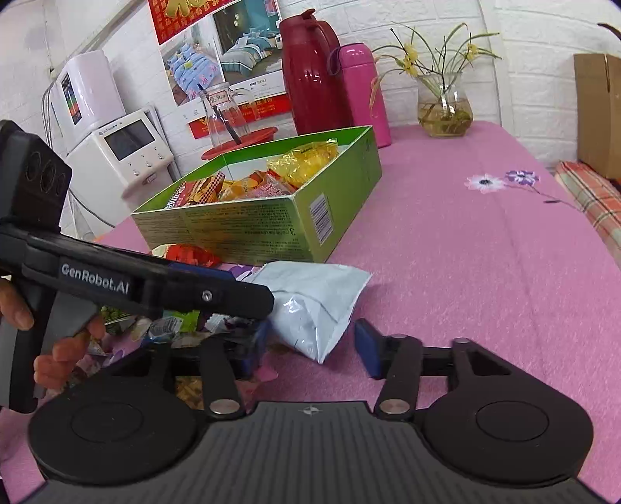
Prompt: Distance of the green cardboard box near (271, 229) from the lens?
Response: 9.0 inches

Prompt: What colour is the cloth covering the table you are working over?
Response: The tablecloth is pink.

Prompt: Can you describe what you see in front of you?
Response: A hand-held gripper is over a covered table with a silvery packet between its fingers, next to an open box of wrapped snacks, with flasks and a vase of flowers further back.

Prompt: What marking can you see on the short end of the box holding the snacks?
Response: A barcode.

